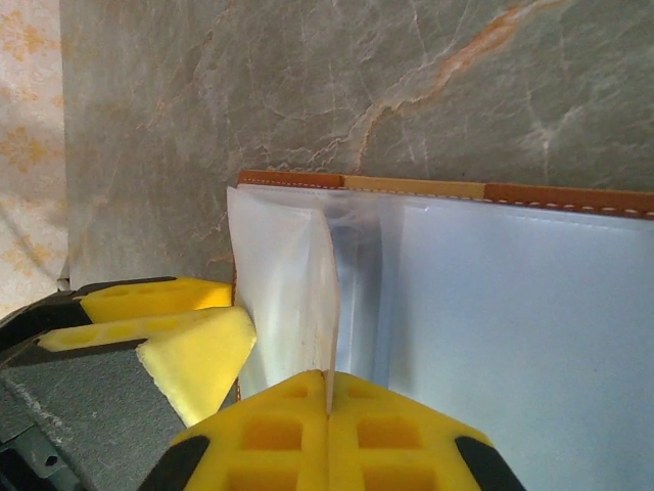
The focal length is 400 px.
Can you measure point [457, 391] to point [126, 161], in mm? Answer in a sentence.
Taking depth into account, point [457, 391] and point [126, 161] are 282 millimetres apart.
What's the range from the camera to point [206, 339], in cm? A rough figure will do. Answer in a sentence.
The z-distance from the camera to point [206, 339] is 12 centimetres.
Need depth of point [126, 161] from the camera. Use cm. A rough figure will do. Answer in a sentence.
Point [126, 161] sits 29 centimetres from the camera.
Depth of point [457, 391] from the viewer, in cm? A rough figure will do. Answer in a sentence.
The distance from the camera to point [457, 391] is 9 centimetres.
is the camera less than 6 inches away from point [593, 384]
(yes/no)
yes
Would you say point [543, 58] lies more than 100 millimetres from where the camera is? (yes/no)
no
